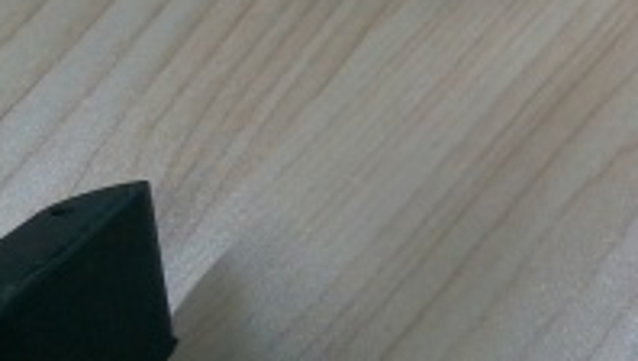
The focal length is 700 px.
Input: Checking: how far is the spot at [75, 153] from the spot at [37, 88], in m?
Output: 0.015 m.
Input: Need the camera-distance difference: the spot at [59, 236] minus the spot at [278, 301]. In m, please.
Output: -0.025 m.
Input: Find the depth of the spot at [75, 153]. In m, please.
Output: 0.116 m.
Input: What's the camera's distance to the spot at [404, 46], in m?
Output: 0.116 m.
